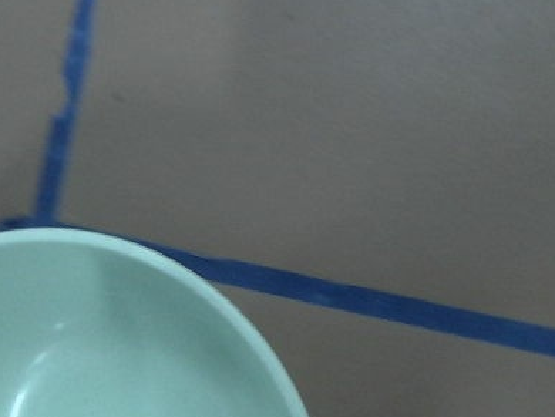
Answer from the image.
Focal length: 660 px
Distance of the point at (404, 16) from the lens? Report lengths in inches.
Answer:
Approximately 9.7 inches.
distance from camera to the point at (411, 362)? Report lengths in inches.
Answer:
Approximately 9.4 inches.
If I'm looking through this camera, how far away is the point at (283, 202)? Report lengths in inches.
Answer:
Approximately 9.8 inches.
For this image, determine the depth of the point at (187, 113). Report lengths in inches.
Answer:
Approximately 9.9 inches.
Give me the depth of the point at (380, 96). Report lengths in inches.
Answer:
Approximately 9.7 inches.
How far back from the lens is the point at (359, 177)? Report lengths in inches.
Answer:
Approximately 9.7 inches.
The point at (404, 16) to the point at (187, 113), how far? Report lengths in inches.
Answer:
Approximately 3.6 inches.
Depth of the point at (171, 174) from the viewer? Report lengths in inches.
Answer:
Approximately 9.9 inches.
